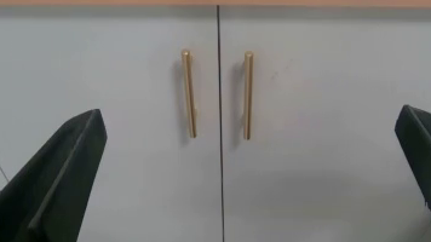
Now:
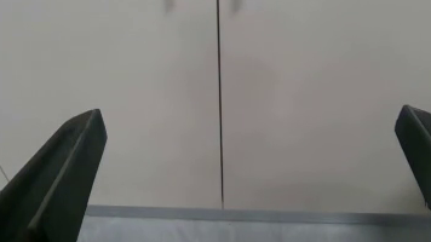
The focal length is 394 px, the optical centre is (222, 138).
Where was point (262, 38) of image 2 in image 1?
[254, 162]
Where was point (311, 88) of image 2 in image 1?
[294, 193]
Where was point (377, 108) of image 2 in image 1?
[346, 206]
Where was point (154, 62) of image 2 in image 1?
[171, 175]
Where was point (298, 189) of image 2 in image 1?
out of view
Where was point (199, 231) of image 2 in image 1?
out of view
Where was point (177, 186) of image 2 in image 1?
out of view
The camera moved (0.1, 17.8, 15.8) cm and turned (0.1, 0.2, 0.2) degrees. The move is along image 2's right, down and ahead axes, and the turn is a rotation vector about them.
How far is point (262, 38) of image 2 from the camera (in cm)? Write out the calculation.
In image 1: (254, 162)
Lens distortion: small
Without the rotation = (254, 162) rotated by (-0.1, -0.2, -0.2) degrees = (253, 163)
Disparity in y = 163 - 38 = 125 px
Pixels from centre = 163 - 138 = 25 px
Depth = (focal length * move down - pixels from centre * move ahead) / disparity = (394 * 17.8 - 25 * 15.8) / 125 = (7013.2 - 395) / 125 = 6618.2 / 125 = 52.9 cm
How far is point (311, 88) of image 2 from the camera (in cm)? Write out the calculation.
In image 1: (294, 193)
Lens distortion: small
Without the rotation = (294, 193) rotated by (-0.1, -0.2, -0.2) degrees = (293, 193)
Disparity in y = 193 - 88 = 105 px
Pixels from centre = 193 - 138 = 55 px
Depth = (focal length * move down - pixels from centre * move ahead) / disparity = (394 * 17.8 - 55 * 15.8) / 105 = (7013.2 - 869) / 105 = 6144.2 / 105 = 58.5 cm
